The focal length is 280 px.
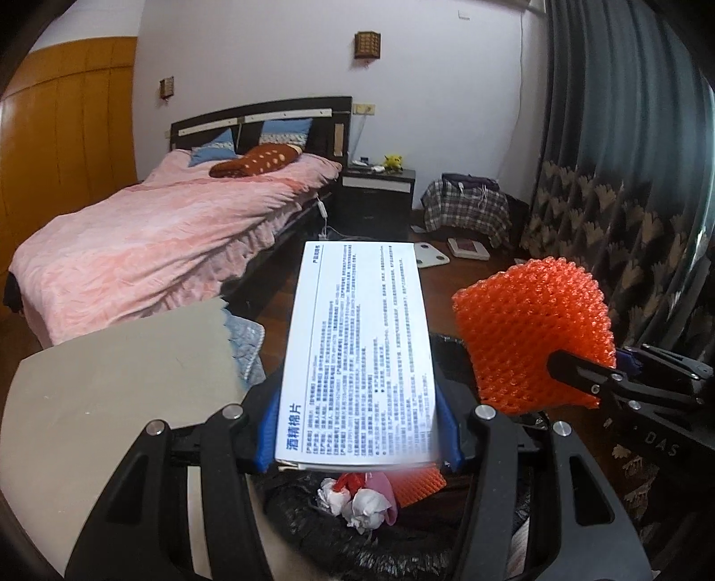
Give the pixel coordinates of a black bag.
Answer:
(313, 550)

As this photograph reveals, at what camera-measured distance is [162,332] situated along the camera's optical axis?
36.5 cm

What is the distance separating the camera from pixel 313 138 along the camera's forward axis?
187.3cm

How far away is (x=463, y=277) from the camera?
1.55 metres

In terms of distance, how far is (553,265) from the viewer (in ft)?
0.47

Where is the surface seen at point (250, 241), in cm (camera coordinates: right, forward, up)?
(-44.8, 105.5, 21.4)

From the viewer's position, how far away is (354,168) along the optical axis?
179.1 cm

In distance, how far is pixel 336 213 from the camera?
6.167 feet

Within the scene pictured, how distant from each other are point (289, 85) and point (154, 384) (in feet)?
7.66

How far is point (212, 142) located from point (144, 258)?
1.93 meters

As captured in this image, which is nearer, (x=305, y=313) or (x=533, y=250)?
(x=305, y=313)

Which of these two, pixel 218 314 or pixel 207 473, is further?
pixel 218 314

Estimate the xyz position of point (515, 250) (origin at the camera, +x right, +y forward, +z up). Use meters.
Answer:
(1.189, 1.847, 0.326)

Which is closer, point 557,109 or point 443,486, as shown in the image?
point 443,486

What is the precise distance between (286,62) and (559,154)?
2152 mm

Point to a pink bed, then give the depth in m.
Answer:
(148, 250), 0.612 m

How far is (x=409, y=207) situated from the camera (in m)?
1.76

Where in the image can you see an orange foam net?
(532, 331)

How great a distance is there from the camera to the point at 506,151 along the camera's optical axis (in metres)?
1.68

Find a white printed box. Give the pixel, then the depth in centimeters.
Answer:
(358, 353), 9.8 centimeters

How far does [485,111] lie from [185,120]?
2.77 metres
